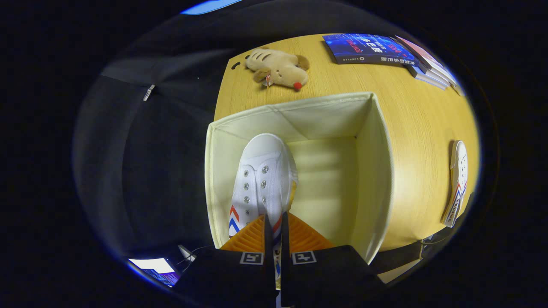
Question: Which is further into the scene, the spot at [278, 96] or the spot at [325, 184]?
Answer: the spot at [278, 96]

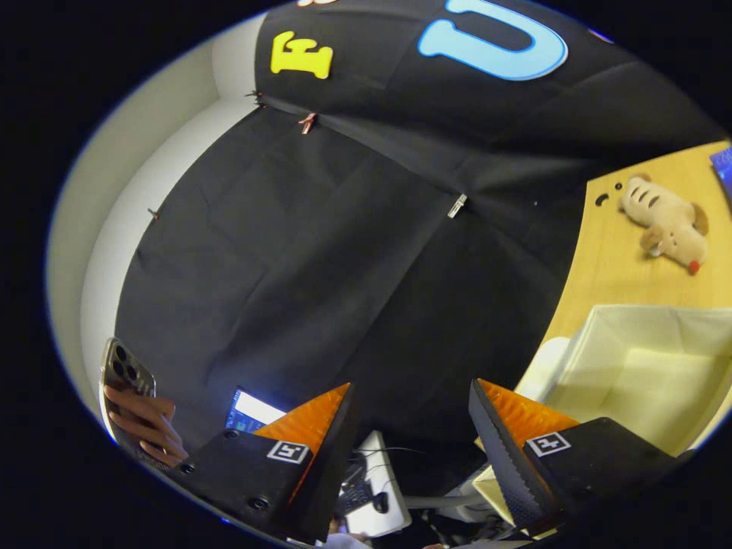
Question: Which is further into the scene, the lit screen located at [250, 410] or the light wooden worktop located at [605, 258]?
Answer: the lit screen

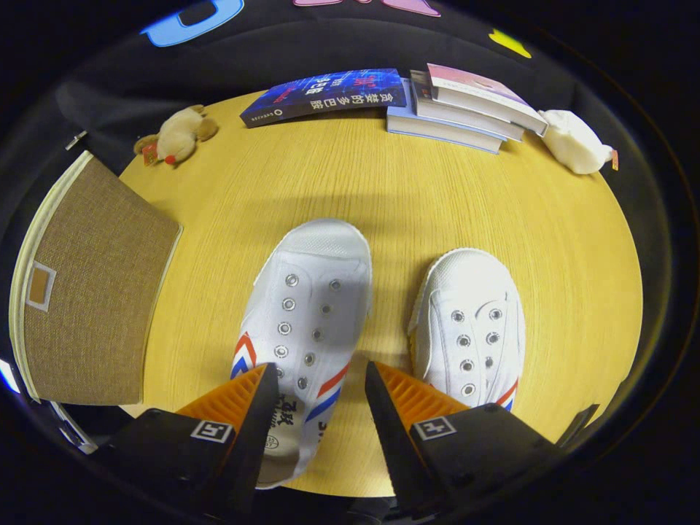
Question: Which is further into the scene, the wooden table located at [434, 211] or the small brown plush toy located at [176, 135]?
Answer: the small brown plush toy

